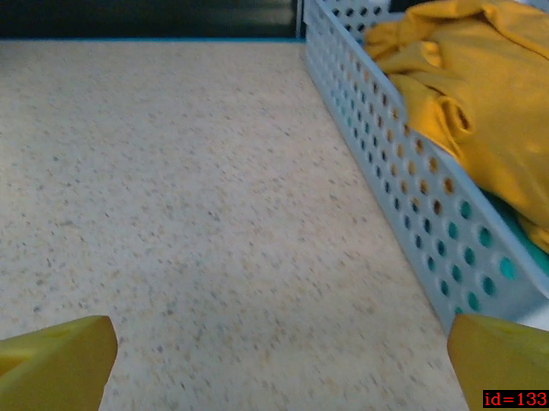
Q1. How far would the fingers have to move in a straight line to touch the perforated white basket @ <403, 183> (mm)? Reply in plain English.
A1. The perforated white basket @ <403, 183> is located 140 mm from the end effector's fingertips.

